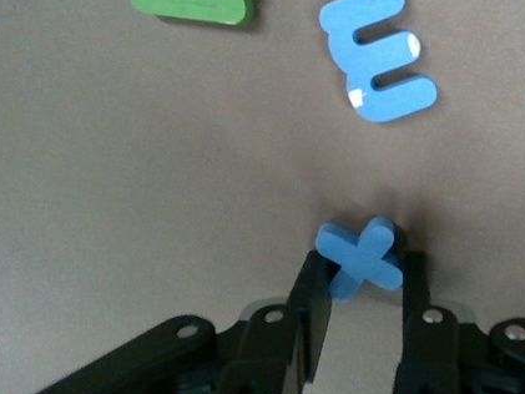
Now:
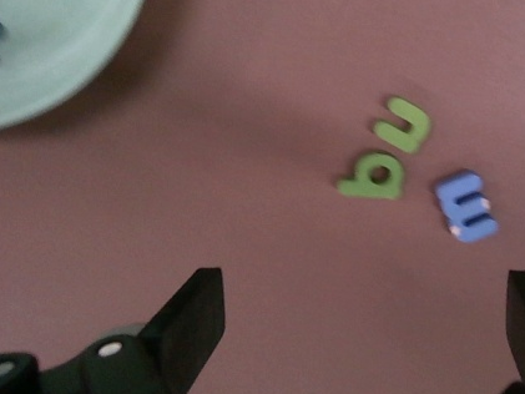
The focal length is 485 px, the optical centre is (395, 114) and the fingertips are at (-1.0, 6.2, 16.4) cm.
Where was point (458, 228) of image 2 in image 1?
[361, 94]
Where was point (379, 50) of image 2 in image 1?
out of view
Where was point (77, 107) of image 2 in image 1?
out of view
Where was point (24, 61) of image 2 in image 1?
out of view
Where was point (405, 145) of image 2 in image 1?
out of view
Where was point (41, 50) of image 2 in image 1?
out of view
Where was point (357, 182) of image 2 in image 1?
out of view
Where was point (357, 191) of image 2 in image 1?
[166, 5]
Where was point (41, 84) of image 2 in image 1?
out of view
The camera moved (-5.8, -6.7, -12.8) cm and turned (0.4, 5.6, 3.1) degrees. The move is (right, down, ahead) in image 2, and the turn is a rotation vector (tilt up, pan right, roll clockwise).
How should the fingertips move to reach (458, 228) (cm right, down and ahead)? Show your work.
Match in image 1: (361, 94)
Lens distortion: small
Corrected for the turn = (361, 94) rotated by (-0.4, -5.6, -3.1) degrees = (312, 100)
Parallax in x = 312 - 458 = -146 px
Pixels from centre = 312 - 395 = -83 px
Depth = (focal length * move right - pixels from centre * move ahead) / parallax = (485 * (-5.8) - (-83) * (-12.8)) / (-146) = (-2813 - 1062.4) / (-146) = -3875.4 / (-146) = 26.5 cm
Right of the camera = (x - centre x) * depth / focal length = (458 - 395) * 26.5 / 485 = 3.4 cm
Down from the camera = (y - centre y) * depth / focal length = (228 - 114) * 26.5 / 485 = 6.2 cm
From the fingertips = (right, down, depth) - fingertips = (3.4, 6.2, 26.5) - (-1.0, 6.2, 16.4) = (4.4, 0.0, 10.1) cm
Would the fingertips close on that exact spot? no
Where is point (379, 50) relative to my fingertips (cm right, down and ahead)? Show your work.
Match in image 1: out of view, so can't triangulate
Estimated depth ≈ 24.5 cm
Right of the camera = (x - centre x) * depth / focal length = (379 - 395) * 24.5 / 485 = -0.8 cm
Down from the camera = (y - centre y) * depth / focal length = (50 - 114) * 24.5 / 485 = -3.2 cm
From the fingertips = (right, down, depth) - fingertips = (-0.8, -3.2, 24.5) - (-1.0, 6.2, 16.4) = (0.2, -9.4, 8.1) cm
Would the fingertips close on that exact spot? no
